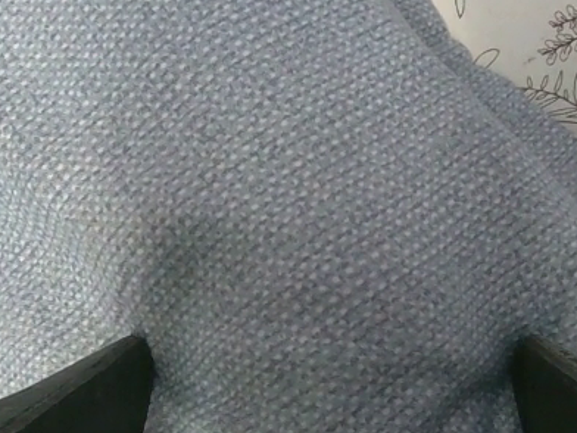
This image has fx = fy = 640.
What distance is the blue fabric near (x=146, y=133) from the camera at in centimeters? -> 14.8 centimeters
How much is the distance from the blue fabric near (x=146, y=133) to the point at (x=356, y=242) in centimeters? -> 5.4 centimeters
What's the distance to the point at (x=84, y=184) from the camera position in centimeters? -> 15.2 centimeters
Can you estimate how far the point at (x=328, y=83) is from the point at (x=156, y=58) in centimeters? -> 4.0 centimeters
Using depth, how far is the point at (x=84, y=184) from the point at (x=240, y=175) in centimeters? -> 3.8 centimeters
